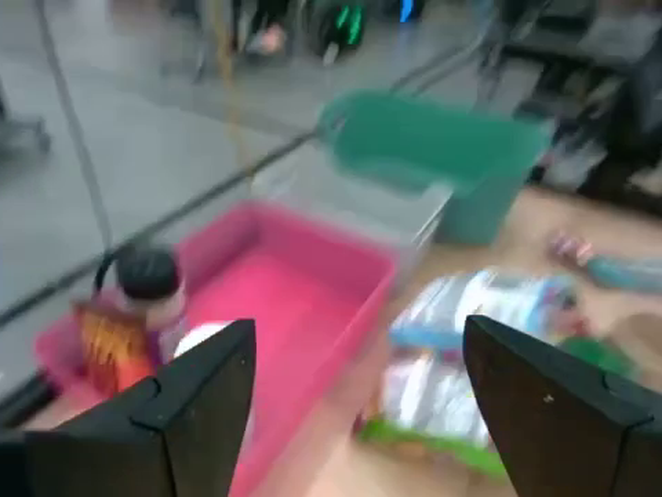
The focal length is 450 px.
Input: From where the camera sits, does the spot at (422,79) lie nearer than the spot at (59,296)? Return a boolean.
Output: false
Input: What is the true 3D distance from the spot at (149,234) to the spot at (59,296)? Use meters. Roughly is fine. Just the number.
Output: 0.5
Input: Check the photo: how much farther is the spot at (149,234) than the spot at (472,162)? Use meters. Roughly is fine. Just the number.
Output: 1.3
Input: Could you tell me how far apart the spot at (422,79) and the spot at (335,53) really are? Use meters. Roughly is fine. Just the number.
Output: 1.1
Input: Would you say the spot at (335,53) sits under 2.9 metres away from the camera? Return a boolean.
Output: false
